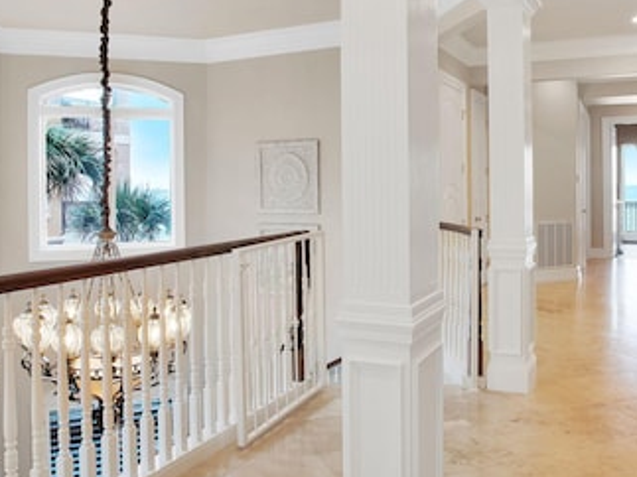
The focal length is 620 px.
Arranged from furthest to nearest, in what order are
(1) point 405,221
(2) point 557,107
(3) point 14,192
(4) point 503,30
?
(2) point 557,107
(3) point 14,192
(4) point 503,30
(1) point 405,221

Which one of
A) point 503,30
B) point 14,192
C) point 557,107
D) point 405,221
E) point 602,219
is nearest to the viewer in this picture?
point 405,221

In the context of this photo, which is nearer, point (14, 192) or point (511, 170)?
point (511, 170)

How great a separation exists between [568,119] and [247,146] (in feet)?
13.0

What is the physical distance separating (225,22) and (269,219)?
197cm

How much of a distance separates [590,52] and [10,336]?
600 centimetres

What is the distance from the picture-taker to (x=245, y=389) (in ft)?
10.3

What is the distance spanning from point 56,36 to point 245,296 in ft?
13.9

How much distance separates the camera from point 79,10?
530cm

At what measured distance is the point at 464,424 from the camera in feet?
10.8

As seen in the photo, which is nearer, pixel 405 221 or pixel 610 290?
pixel 405 221

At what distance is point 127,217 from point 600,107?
7.66 metres

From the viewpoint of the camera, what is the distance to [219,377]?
3.11 metres

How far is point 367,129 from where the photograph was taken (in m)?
1.87

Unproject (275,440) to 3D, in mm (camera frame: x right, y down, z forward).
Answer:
(-201, 979, 3192)

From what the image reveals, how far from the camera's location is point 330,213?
5.98m

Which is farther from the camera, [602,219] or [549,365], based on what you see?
[602,219]

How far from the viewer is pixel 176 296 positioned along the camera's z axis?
2.72m

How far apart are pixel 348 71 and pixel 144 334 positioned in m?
1.37

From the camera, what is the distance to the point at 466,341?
3.87 meters

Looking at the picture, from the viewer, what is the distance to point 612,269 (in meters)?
8.58

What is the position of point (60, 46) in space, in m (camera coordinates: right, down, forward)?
(-2.47, -1.87, 6.05)

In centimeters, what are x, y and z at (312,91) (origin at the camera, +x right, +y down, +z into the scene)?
(-5, -144, 598)
